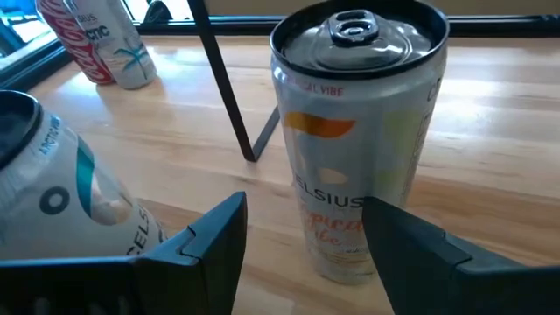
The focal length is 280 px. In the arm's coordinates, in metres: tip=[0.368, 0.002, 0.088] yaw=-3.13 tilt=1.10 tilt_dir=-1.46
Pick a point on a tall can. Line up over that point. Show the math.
Tall can: at (358, 141)
Where the gripper would land: (331, 289)
Offset right in the image ≈ 0.018 m
Offset up in the image ≈ 0.006 m
Image right, in the arm's axes = (cos(yaw), sin(yaw)) = (cos(-3.13), sin(-3.13)) = (-1.000, -0.012)
Image up, in the arm's axes = (-sin(yaw), cos(yaw)) = (0.012, -1.000)
Move = offset right × image right + offset up × image up = 0.018 × (-1.000, -0.012) + 0.006 × (0.012, -1.000) = (-0.018, -0.006) m
Goal = tip + move = (0.368, 0.002) + (-0.018, -0.006) = (0.350, -0.004) m
Distance to move = √((-0.018)² + (-0.006)²) = 0.019 m
Already lined up (within 0.02 m)? 0.019 < 0.02, so yes
